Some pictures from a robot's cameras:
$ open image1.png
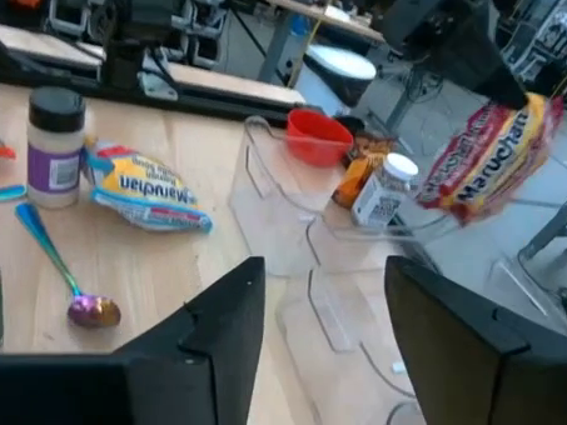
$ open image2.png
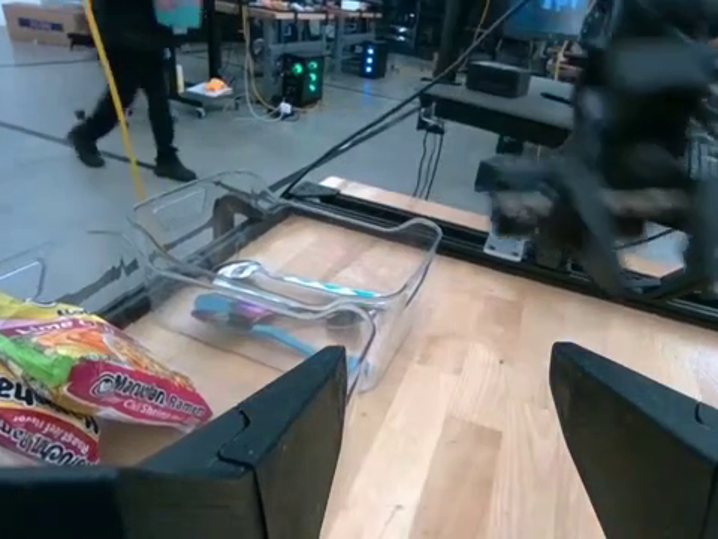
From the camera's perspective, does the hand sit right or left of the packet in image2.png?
Right
